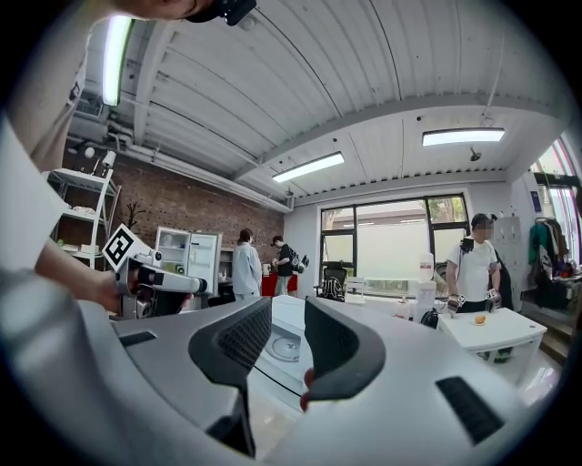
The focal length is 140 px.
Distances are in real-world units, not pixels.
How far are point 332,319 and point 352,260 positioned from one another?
356.1 cm

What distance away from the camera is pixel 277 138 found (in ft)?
5.998

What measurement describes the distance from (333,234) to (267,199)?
1.943 m

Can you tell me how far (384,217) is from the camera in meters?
2.937

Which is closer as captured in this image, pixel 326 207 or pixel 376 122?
pixel 376 122

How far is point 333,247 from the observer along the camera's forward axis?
361.2cm

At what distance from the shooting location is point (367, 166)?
225.8 cm

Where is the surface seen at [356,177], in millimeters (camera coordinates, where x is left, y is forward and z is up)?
(-1373, 2668, 1136)

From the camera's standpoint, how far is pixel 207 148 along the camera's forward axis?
196.2 centimetres

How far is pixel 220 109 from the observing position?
4.143 ft

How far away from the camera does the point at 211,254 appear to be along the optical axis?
5.341 feet

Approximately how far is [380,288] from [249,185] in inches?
160.25

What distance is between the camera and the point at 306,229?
12.637ft

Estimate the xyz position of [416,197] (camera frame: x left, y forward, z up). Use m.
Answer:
(-2.852, 2.498, 0.747)

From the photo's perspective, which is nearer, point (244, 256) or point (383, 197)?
point (244, 256)

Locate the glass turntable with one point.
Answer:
(285, 347)

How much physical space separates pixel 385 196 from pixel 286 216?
9.212 feet
